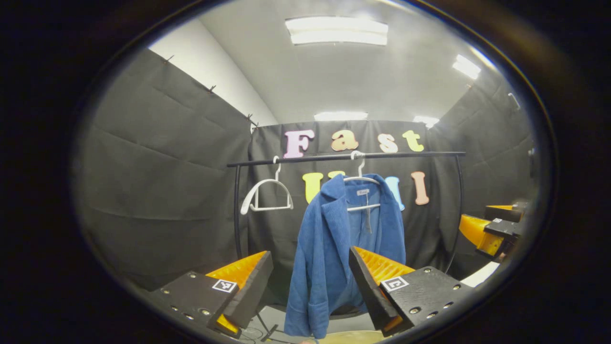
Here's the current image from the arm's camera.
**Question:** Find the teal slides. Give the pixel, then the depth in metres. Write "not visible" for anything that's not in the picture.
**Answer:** not visible

**Question:** Can you see the blue corduroy jacket?
**Answer:** Yes

